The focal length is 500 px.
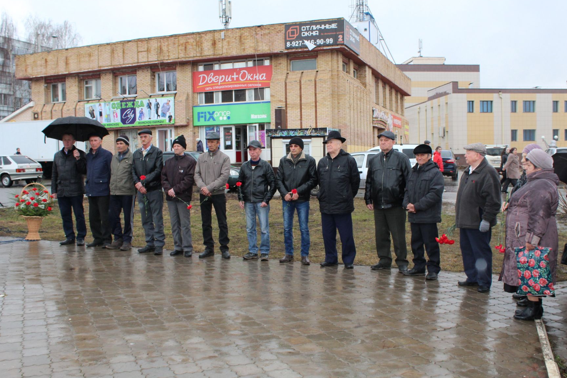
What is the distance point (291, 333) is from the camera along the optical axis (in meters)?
4.79

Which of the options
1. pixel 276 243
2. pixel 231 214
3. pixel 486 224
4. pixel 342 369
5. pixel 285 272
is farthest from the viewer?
pixel 231 214

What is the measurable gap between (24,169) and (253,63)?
45.3ft

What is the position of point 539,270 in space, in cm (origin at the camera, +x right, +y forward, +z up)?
(264, 514, -84)

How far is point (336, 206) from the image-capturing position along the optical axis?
7816 mm

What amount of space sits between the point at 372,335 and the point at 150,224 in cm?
559

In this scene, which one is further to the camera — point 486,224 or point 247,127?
point 247,127

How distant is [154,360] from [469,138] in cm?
5798

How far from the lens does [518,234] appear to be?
541 cm

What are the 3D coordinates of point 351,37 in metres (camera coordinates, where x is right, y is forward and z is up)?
(3.94, 29.19, 8.81)

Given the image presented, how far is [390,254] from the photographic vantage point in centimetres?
765

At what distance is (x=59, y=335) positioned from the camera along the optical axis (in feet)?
15.5

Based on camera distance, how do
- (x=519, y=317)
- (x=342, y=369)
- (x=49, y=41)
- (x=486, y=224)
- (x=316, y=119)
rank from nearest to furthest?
(x=342, y=369) → (x=519, y=317) → (x=486, y=224) → (x=316, y=119) → (x=49, y=41)

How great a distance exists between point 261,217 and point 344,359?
14.5 feet

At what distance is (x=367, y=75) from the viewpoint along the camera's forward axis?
3318cm

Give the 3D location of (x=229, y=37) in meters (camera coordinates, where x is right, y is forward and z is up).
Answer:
(-3.20, 29.96, 9.00)

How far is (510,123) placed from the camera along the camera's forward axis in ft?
189

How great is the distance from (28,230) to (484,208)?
931cm

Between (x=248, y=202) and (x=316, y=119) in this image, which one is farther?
(x=316, y=119)

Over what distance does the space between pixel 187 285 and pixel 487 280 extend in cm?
390

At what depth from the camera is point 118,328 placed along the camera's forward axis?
4947 millimetres

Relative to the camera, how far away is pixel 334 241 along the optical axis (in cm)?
798

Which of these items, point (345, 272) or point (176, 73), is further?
point (176, 73)
